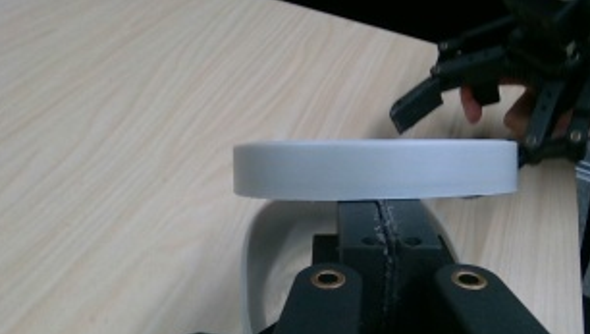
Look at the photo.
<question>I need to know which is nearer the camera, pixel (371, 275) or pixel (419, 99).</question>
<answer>pixel (371, 275)</answer>
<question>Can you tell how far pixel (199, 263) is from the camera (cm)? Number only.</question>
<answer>25</answer>
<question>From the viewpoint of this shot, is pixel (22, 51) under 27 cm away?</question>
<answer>Nope</answer>
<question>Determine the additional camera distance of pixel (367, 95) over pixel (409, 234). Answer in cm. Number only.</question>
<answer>29</answer>
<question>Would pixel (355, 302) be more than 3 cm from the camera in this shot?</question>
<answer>Yep</answer>
